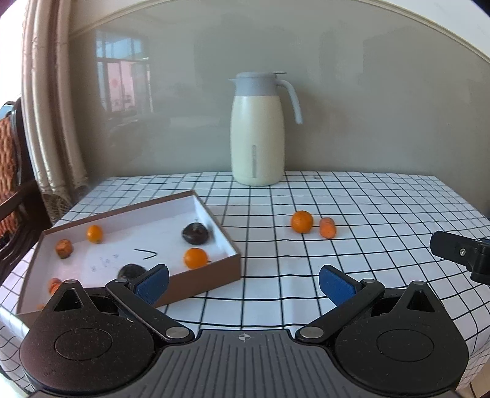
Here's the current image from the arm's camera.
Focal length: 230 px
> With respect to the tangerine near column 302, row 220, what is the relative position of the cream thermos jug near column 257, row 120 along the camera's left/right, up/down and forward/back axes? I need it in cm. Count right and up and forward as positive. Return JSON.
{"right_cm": -6.5, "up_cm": 21.0, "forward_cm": 10.1}
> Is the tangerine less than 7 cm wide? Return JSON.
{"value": true}
